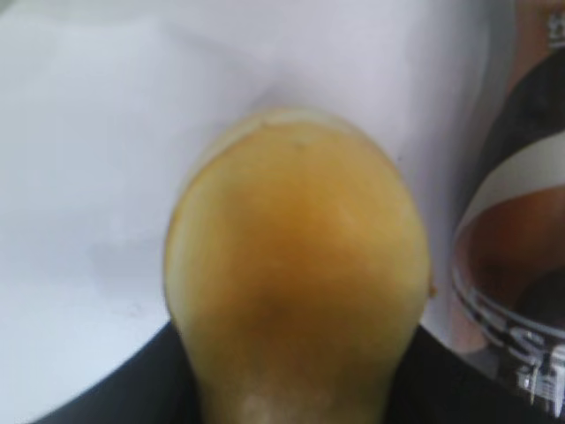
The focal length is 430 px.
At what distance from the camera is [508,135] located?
0.312 ft

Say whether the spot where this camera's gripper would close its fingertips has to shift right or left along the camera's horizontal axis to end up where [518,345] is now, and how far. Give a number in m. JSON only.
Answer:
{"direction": "right", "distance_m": 0.051}

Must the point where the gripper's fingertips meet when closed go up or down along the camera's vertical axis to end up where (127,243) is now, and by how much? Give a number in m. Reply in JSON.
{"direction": "up", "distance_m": 0.018}

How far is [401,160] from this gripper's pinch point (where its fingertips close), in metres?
0.054

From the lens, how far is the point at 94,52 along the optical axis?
10.5cm

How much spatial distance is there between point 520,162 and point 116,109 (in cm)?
9.5

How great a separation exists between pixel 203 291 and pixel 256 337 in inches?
0.54

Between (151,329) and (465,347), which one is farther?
(151,329)

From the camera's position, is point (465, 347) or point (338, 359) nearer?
point (338, 359)

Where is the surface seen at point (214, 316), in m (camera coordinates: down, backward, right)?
(0.022, -0.080, -0.012)

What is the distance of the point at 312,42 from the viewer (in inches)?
4.28

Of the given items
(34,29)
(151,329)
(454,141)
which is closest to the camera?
(34,29)

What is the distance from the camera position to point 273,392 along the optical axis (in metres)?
0.076

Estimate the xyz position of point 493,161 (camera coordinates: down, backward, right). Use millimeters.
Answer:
(-8, -99, 48)

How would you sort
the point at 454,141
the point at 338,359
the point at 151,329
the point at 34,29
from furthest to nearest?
the point at 151,329 > the point at 454,141 > the point at 34,29 > the point at 338,359

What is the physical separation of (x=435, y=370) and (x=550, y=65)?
61 millimetres

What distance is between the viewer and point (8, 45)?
0.102 metres

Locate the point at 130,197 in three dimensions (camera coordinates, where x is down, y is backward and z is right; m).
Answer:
(0.000, -0.123, -0.043)

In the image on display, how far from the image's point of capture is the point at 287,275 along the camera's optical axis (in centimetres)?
7.5

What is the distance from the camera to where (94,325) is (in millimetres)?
142

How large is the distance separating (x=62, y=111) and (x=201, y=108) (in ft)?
0.113

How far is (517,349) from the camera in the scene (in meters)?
0.100

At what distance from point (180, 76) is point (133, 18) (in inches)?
0.64

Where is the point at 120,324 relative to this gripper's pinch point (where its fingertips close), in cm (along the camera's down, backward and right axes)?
(1.0, -2.2, -5.5)

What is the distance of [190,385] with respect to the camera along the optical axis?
0.077 metres

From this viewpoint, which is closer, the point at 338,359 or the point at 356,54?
the point at 338,359

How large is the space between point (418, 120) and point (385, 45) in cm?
2.3
